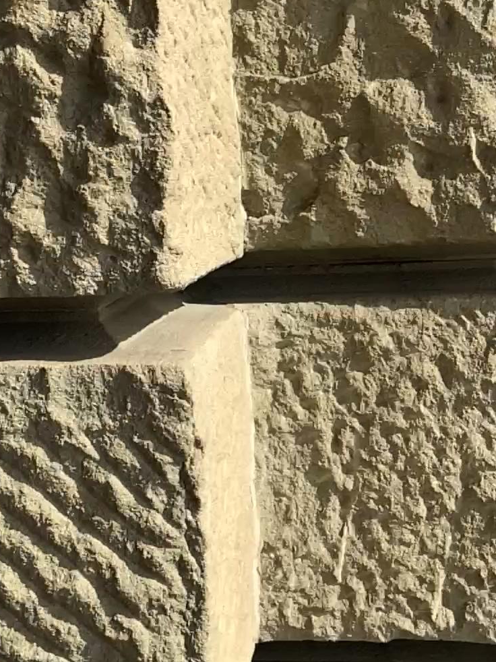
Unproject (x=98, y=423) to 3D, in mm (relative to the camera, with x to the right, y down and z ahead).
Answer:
(-143, 87, 1046)

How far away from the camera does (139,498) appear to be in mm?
1056

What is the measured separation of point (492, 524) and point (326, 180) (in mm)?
484

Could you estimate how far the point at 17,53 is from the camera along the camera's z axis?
994 millimetres

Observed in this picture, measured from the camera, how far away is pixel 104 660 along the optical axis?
1086 millimetres

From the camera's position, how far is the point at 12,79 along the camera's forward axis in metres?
1.00

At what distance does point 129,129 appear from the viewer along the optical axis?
0.99 meters

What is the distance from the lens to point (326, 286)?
141cm

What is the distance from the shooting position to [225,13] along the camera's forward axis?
1146mm

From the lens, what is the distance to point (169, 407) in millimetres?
1037

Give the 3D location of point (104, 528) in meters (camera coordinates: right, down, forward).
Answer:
(-0.14, 0.19, 1.06)

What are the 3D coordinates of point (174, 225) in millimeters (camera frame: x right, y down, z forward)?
(-71, -102, 1041)

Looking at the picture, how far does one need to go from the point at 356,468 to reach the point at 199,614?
0.37 meters

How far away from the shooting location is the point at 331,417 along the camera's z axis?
4.58 ft
